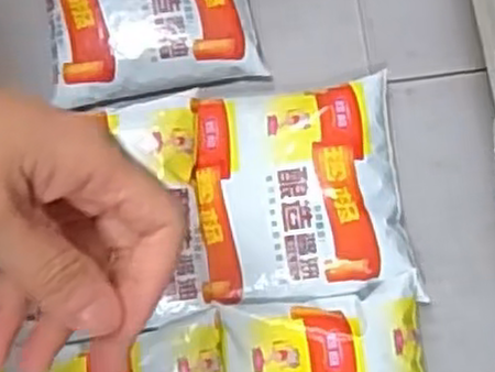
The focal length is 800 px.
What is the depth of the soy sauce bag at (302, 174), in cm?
47.5
